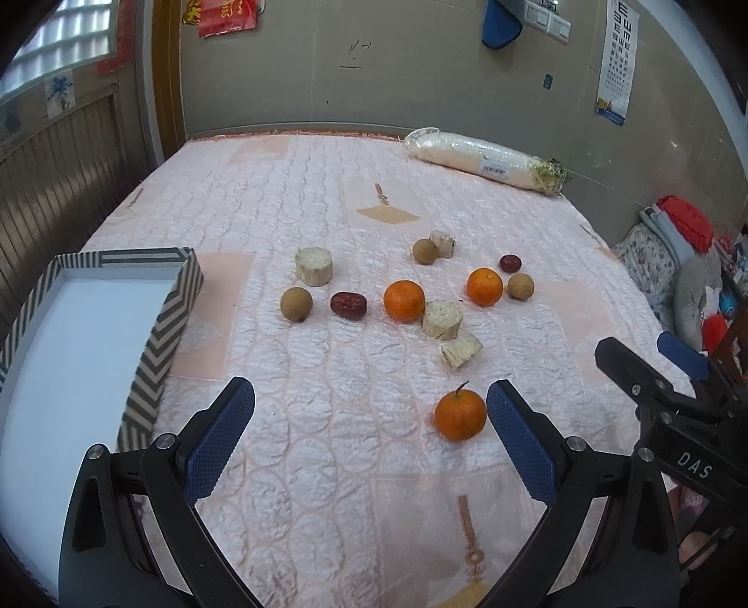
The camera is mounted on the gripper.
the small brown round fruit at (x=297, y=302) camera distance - 20 centimetres
